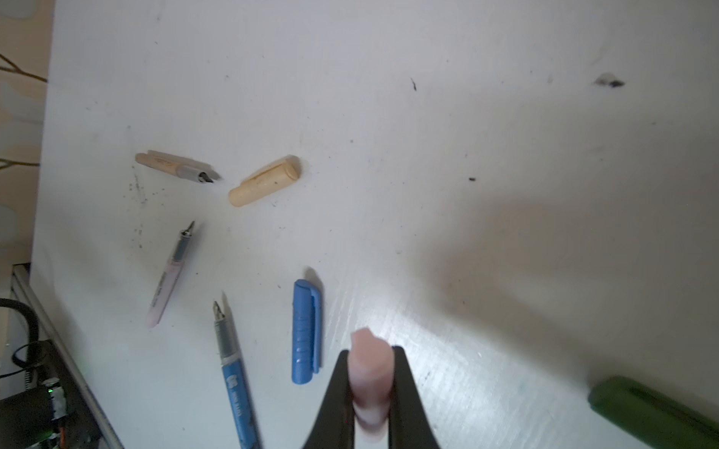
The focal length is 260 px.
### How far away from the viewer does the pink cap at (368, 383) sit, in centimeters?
7.2 cm

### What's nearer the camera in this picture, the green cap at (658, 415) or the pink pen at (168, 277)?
the green cap

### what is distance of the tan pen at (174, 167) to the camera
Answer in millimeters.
220 mm

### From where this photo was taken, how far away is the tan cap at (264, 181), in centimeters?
16.9 cm

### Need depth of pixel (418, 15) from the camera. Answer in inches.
5.0 in

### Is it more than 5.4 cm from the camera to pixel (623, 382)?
yes

